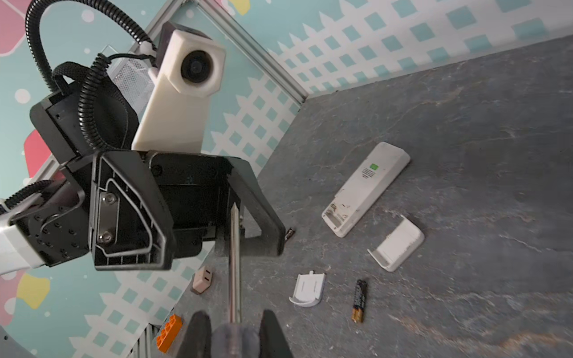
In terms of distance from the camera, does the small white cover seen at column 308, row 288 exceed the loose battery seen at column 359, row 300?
yes
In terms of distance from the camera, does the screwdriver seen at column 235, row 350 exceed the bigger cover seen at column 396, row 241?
no
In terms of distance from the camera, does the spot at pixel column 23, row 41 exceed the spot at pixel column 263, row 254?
yes
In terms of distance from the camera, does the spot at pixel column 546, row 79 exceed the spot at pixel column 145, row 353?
no
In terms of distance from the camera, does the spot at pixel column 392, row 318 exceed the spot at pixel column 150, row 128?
yes
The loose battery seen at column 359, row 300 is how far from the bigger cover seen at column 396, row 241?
about 0.075 m
